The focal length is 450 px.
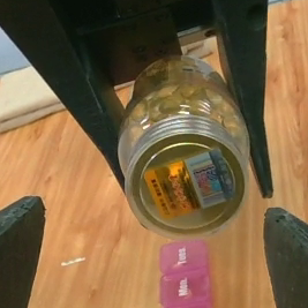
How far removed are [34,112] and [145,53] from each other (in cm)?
45.5

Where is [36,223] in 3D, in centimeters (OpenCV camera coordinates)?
(-3.6, 2.1, 13.9)

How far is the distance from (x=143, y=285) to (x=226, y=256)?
0.252 feet

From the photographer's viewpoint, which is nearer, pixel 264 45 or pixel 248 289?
pixel 264 45

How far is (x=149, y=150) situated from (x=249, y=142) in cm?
6.5

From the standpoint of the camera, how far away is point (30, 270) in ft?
0.443

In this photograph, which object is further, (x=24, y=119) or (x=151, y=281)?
(x=24, y=119)

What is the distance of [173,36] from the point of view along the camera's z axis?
0.207 metres

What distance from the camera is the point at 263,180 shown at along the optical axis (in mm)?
199

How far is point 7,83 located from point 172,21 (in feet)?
1.844

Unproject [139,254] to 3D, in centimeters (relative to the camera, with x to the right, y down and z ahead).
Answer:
(-1.4, 9.3, 41.8)

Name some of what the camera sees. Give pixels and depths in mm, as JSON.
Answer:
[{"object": "jar", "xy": [187, 157], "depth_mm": 139}]

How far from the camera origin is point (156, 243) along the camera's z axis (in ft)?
1.368

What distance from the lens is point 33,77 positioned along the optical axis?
68.5 cm

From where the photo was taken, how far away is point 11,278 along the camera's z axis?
0.116 m

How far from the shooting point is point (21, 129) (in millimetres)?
650

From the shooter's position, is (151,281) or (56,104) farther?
(56,104)

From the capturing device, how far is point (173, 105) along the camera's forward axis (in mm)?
158
